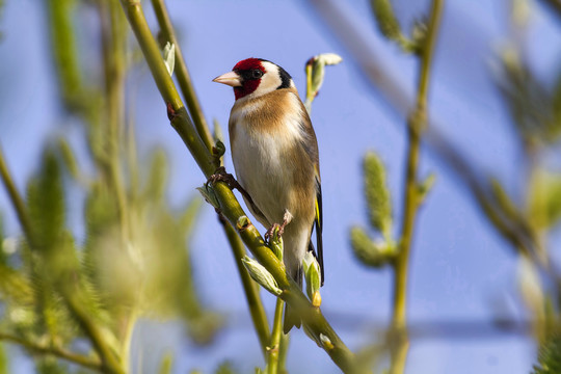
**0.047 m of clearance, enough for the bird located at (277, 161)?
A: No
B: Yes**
B

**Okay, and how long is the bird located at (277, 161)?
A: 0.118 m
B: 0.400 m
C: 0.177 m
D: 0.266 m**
A

